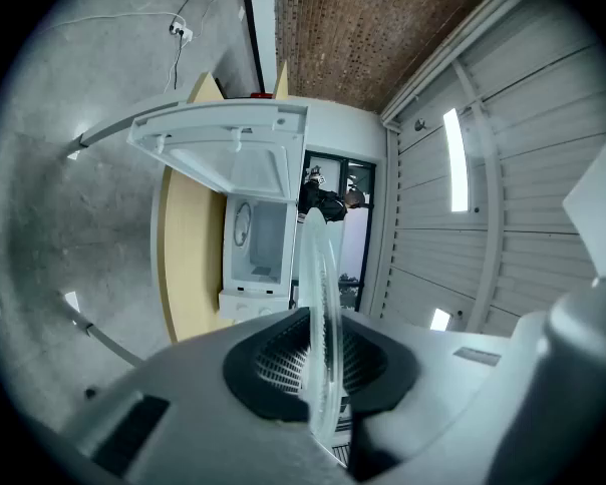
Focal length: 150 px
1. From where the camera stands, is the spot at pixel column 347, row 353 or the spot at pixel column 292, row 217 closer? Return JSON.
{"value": "spot at pixel column 347, row 353"}
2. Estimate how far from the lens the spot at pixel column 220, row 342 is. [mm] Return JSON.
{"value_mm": 62}
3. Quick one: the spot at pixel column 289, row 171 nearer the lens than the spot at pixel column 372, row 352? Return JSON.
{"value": false}
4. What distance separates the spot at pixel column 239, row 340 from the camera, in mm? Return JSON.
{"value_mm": 65}
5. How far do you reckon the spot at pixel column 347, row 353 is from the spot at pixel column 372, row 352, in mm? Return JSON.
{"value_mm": 27}
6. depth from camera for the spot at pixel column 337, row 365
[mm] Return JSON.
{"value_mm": 85}
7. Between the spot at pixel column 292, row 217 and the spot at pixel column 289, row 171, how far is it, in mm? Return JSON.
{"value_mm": 254}
